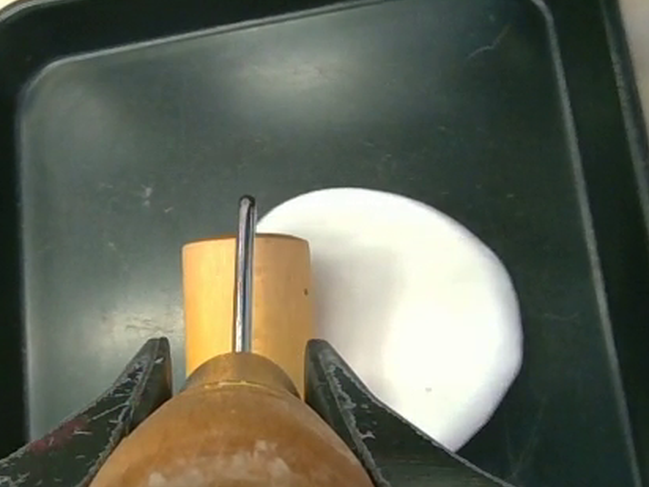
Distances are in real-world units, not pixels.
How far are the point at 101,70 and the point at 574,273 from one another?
0.643 ft

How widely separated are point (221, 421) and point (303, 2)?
0.736 feet

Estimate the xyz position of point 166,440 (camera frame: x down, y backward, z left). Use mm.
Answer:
(20, -68, 16)

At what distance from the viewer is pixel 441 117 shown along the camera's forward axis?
0.837ft

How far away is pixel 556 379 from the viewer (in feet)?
0.766

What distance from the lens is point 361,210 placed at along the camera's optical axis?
0.794ft

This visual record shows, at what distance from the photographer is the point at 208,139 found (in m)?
0.263

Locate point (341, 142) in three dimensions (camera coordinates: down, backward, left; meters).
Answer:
(-0.037, -0.257, -0.006)

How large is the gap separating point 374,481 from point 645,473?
178mm

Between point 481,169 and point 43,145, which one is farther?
point 43,145

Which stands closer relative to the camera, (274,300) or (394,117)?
(274,300)

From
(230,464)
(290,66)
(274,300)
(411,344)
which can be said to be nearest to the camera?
(230,464)

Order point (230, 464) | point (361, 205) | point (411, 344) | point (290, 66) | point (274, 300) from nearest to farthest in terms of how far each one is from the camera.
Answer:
1. point (230, 464)
2. point (274, 300)
3. point (411, 344)
4. point (361, 205)
5. point (290, 66)

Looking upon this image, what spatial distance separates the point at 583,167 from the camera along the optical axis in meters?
0.244

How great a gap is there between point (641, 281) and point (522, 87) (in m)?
0.080

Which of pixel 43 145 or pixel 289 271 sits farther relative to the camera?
pixel 43 145

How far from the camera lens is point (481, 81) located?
25.6 centimetres

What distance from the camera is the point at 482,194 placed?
0.248m

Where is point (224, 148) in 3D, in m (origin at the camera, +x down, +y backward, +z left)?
(-0.036, -0.262, 0.039)

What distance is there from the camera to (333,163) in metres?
0.256

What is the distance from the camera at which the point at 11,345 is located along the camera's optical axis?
251mm

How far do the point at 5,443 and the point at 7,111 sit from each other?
132 millimetres

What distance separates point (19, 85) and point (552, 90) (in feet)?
0.678
